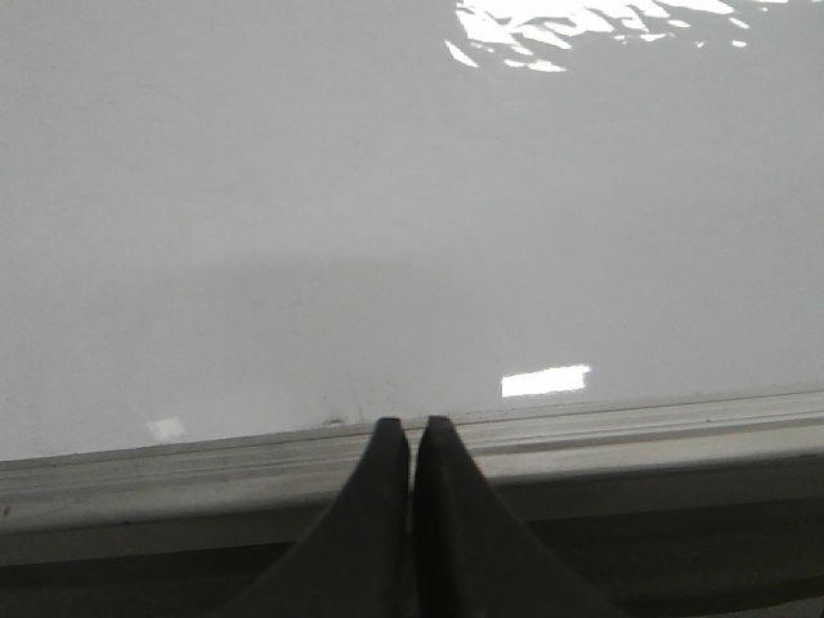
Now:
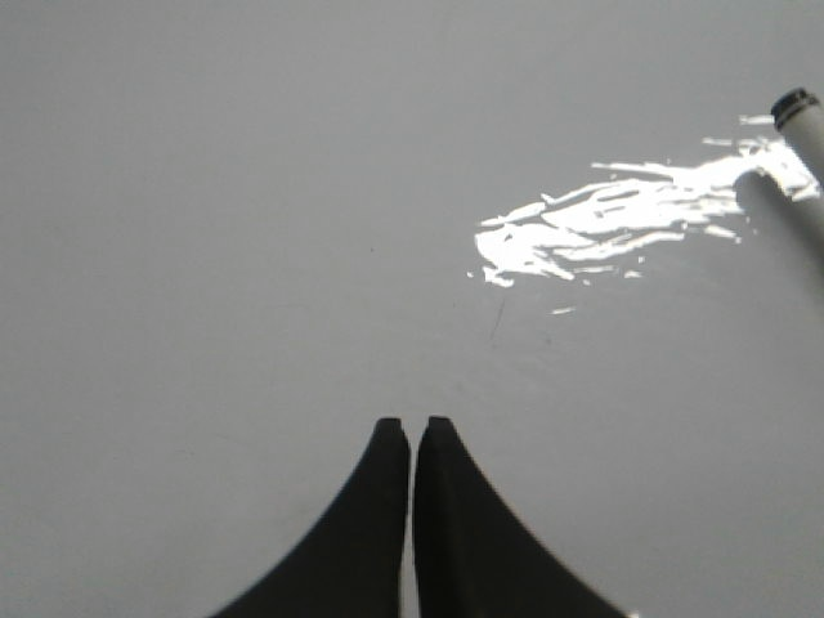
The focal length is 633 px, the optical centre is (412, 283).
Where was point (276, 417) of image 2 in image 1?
[222, 77]
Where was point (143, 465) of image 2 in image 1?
[58, 116]
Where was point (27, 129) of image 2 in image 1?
out of view
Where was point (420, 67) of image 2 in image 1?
out of view
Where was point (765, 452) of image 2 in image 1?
[792, 168]
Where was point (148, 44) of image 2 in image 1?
out of view
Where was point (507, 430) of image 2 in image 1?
[501, 119]
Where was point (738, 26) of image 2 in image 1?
out of view
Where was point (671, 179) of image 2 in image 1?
out of view
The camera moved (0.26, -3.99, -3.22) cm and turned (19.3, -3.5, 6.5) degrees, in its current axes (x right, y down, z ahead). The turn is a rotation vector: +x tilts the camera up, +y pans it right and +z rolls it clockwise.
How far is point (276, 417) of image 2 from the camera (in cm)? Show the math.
Match in image 1: (222, 77)
Lens distortion: small
Without the rotation = (222, 77) rotated by (-19.3, 3.5, -6.5) degrees = (262, 317)
Shift in y = 317 - 417 = -100 px
Pixels from centre = 317 - 283 = 34 px
Depth = (focal length × move down - pixels from centre × move ahead) / shift = (633 × (-3.99) - 34 × (-3.22)) / (-100) = (-2525.67 - (-109.48)) / (-100) = -2416.19 / (-100) = 24.2 cm
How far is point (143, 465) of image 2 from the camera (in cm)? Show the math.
Match in image 1: (58, 116)
Lens distortion: small
Without the rotation = (58, 116) rotated by (-19.3, 3.5, -6.5) degrees = (110, 371)
Shift in y = 371 - 465 = -94 px
Pixels from centre = 371 - 283 = 88 px
Depth = (focal length × move down - pixels from centre × move ahead) / shift = (633 × (-3.99) - 88 × (-3.22)) / (-94) = (-2525.67 - (-283.36)) / (-94) = -2242.31 / (-94) = 23.9 cm
